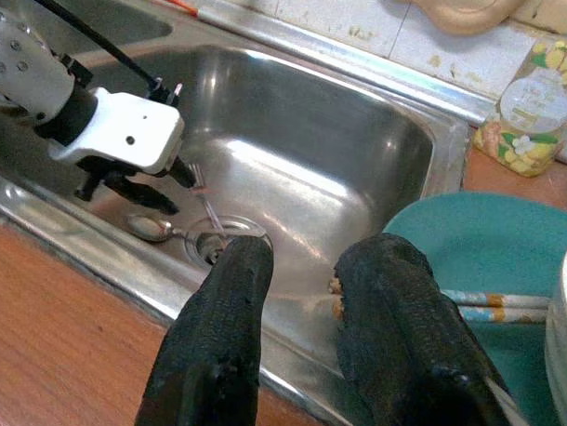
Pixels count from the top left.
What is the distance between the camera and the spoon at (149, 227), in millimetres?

Approximately 427 millimetres.

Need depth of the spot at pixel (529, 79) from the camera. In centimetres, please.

Approximately 36.9 centimetres.

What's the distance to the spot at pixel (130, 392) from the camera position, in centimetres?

Approximately 13.9 centimetres.

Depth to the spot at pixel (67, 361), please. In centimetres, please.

Approximately 14.2 centimetres.

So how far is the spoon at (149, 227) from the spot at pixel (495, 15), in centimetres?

Approximately 47.6 centimetres.

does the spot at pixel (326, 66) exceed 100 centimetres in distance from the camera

No.

